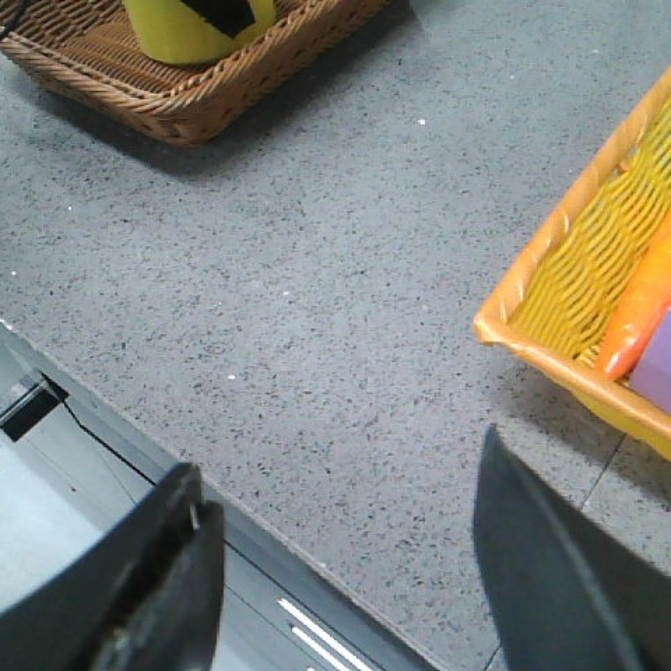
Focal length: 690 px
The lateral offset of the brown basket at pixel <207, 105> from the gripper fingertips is 8.2 cm left.
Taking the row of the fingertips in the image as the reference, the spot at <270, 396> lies above it.
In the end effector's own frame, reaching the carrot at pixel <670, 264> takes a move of 16.4 cm right, 2.4 cm down and 23.4 cm forward.
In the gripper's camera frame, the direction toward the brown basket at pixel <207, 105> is up.
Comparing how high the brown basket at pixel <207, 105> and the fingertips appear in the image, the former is higher.
